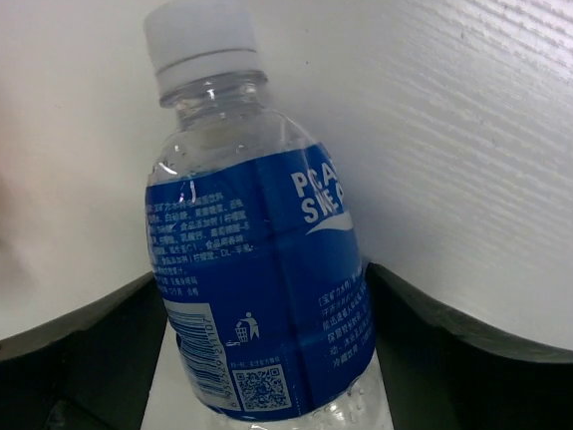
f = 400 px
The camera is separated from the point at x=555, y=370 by 5 centimetres.
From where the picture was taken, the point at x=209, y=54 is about 12 centimetres away.
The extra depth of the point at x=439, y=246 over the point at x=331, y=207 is 3 centimetres.
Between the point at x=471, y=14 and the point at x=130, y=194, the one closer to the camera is the point at x=471, y=14.
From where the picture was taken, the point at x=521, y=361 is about 6 centimetres away.
